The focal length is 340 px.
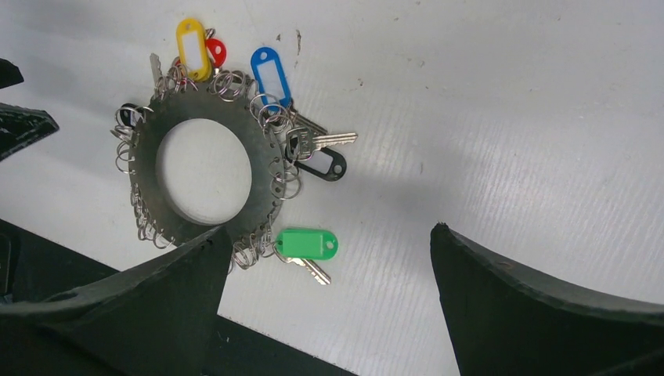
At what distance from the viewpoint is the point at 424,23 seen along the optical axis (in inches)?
8.60

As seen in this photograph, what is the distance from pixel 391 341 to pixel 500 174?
0.470ft

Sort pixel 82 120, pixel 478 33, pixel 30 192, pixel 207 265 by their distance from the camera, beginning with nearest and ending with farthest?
pixel 207 265 < pixel 478 33 < pixel 82 120 < pixel 30 192

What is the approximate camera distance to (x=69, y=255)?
0.331 m

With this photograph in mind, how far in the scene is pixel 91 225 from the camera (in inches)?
12.51

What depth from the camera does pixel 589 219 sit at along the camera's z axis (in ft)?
0.670

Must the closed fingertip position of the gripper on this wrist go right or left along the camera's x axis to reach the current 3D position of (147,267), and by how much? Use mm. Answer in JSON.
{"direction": "left", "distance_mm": 51}

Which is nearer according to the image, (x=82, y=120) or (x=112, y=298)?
(x=112, y=298)

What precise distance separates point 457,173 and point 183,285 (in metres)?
0.182

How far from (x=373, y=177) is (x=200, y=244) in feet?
0.488

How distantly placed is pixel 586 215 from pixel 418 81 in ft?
0.437

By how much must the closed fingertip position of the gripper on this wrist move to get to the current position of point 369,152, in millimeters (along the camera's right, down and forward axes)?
(28, -45, 90)

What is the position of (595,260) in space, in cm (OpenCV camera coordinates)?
(16.1, 4.3, 20.5)

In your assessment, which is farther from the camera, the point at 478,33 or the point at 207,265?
the point at 478,33

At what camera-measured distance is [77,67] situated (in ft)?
0.983

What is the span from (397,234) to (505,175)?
8.1cm

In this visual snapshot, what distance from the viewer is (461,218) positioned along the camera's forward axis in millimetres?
227

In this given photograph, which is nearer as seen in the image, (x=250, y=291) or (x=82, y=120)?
(x=250, y=291)

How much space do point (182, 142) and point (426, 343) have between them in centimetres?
24.7

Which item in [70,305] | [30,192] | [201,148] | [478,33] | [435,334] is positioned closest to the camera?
[70,305]

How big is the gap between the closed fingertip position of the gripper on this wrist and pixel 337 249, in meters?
0.107

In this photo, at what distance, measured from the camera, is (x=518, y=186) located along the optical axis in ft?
0.704

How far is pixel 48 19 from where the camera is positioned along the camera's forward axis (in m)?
0.302

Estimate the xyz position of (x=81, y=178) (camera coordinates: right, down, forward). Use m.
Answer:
(-0.235, -0.012, 0.314)

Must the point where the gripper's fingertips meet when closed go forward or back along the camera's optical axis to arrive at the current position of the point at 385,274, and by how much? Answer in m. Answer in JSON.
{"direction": "forward", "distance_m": 0.097}

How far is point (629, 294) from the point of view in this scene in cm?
20.3

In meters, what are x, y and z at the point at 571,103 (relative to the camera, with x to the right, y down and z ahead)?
(0.143, -0.052, 0.200)
